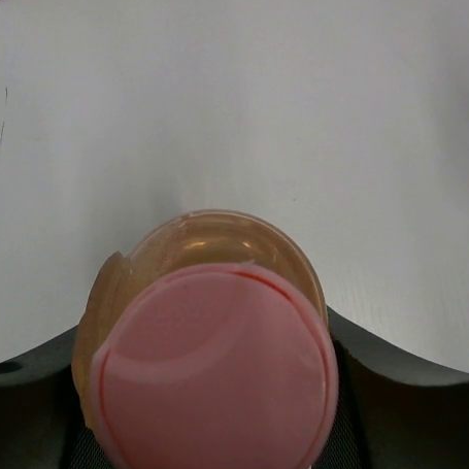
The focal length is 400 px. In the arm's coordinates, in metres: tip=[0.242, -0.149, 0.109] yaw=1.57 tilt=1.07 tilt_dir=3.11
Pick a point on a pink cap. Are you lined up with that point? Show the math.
Pink cap: at (213, 386)
Where the gripper would land if lowered vertically: (218, 292)
Offset right in the picture ≈ -0.004 m
Offset up in the picture ≈ -0.021 m
Picture right, in the arm's axes = (cos(yaw), sin(yaw)) = (cos(1.57), sin(1.57)) = (0.001, 1.000)
Picture up, in the arm's axes = (-sin(yaw), cos(yaw)) = (-1.000, 0.001)
Move = offset right × picture right + offset up × picture up = -0.004 × (0.001, 1.000) + (-0.021) × (-1.000, 0.001) = (0.021, -0.004) m
Target = tip + move = (0.242, -0.149) + (0.021, -0.004) = (0.263, -0.153) m
Length of the move = √(0.021² + (-0.004)²) = 0.021 m
Lined up (within 0.02 m)? 0.021 ≥ 0.02, so no
